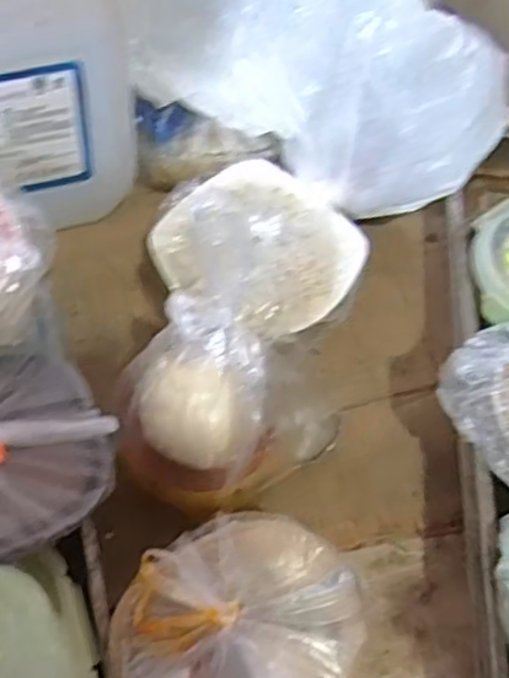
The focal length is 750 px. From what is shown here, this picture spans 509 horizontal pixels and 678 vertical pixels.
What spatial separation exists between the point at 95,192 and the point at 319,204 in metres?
0.205

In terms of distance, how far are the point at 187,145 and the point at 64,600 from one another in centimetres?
43.3

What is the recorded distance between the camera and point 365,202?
2.348ft

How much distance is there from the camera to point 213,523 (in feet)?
1.781

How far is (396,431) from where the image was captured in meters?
0.658

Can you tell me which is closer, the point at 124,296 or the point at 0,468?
the point at 0,468

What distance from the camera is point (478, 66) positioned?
0.620 meters

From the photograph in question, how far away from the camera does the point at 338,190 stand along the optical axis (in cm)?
70.5

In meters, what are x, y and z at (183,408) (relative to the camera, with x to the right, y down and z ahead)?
(-0.050, 0.049, 0.526)

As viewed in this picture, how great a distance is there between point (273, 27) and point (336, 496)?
0.380 meters

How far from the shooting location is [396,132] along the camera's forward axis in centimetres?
65.3

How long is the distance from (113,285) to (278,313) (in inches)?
6.28

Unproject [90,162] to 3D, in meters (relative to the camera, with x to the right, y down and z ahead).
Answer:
(-0.139, -0.147, 0.641)

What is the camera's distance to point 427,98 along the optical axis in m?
0.633

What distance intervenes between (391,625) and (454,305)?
0.301 metres

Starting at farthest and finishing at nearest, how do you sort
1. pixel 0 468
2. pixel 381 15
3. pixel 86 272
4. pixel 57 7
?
pixel 86 272
pixel 381 15
pixel 57 7
pixel 0 468

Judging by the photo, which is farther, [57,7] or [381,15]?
[381,15]

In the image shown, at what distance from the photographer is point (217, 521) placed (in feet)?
1.791

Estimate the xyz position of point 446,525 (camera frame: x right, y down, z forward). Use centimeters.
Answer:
(16.1, 15.8, 64.0)

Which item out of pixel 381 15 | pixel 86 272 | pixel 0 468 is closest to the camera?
pixel 0 468

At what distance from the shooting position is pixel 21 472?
1.583 feet

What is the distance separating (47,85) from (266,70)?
0.182m

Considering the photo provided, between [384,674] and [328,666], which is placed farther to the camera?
[384,674]
